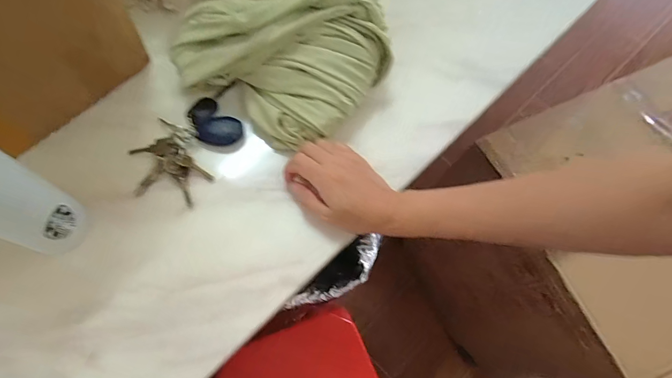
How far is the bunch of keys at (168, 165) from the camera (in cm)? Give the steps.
Edges: (188, 127), (188, 207)
True size ≈ 9.4 cm
Size in pixels = 207 - 127 = 80 px
Focal length ≈ 360 px
Depth = focal length · true size / size in pixels = 360 · 9.4 / 80 = 42.3 cm
